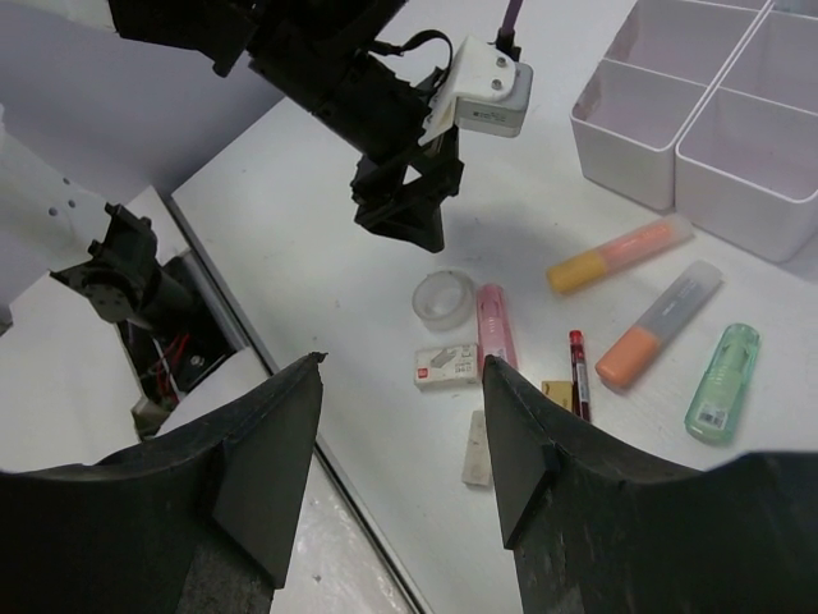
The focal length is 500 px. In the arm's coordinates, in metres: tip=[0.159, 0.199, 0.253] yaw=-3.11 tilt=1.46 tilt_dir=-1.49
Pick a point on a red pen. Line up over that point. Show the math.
Red pen: pixel (578, 351)
Going straight down, the gripper lands at: (548, 513)
Gap right in the image ≈ 0.038 m
Gap up in the image ≈ 0.111 m
Image right, in the arm's axes = (cos(yaw), sin(yaw)) = (cos(-3.11), sin(-3.11)) = (-1.000, -0.032)
Image up, in the arm's axes = (-sin(yaw), cos(yaw)) = (0.032, -1.000)
Move = gap right · image right + gap up · image up = 0.038 · (-1.000, -0.032) + 0.111 · (0.032, -1.000) = (-0.034, -0.112) m
New position = tip + move = (0.159, 0.199) + (-0.034, -0.112) = (0.125, 0.087) m
Distance to move = √((-0.034)² + (-0.112)²) = 0.117 m
Already lined up (within 0.02 m)? 0.117 ≥ 0.02, so no
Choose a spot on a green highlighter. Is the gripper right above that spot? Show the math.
Green highlighter: pixel (713, 412)
Going straight down, the gripper lands at: (548, 513)
Gap right in the image ≈ 0.114 m
Gap up in the image ≈ 0.050 m
Image right, in the arm's axes = (cos(yaw), sin(yaw)) = (cos(-3.11), sin(-3.11)) = (-1.000, -0.032)
Image up, in the arm's axes = (-sin(yaw), cos(yaw)) = (0.032, -1.000)
Move = gap right · image right + gap up · image up = 0.114 · (-1.000, -0.032) + 0.050 · (0.032, -1.000) = (-0.112, -0.054) m
New position = tip + move = (0.159, 0.199) + (-0.112, -0.054) = (0.047, 0.145) m
Distance to move = √((-0.112)² + (-0.054)²) = 0.124 m
Lined up (within 0.02 m)? 0.124 ≥ 0.02, so no
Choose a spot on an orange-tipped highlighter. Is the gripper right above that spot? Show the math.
Orange-tipped highlighter: pixel (623, 363)
Going straight down, the gripper lands at: (548, 513)
Gap right in the image ≈ 0.067 m
Gap up in the image ≈ 0.091 m
Image right, in the arm's axes = (cos(yaw), sin(yaw)) = (cos(-3.11), sin(-3.11)) = (-1.000, -0.032)
Image up, in the arm's axes = (-sin(yaw), cos(yaw)) = (0.032, -1.000)
Move = gap right · image right + gap up · image up = 0.067 · (-1.000, -0.032) + 0.091 · (0.032, -1.000) = (-0.064, -0.093) m
New position = tip + move = (0.159, 0.199) + (-0.064, -0.093) = (0.095, 0.106) m
Distance to move = √((-0.064)² + (-0.093)²) = 0.113 m
Lined up (within 0.02 m)? 0.113 ≥ 0.02, so no
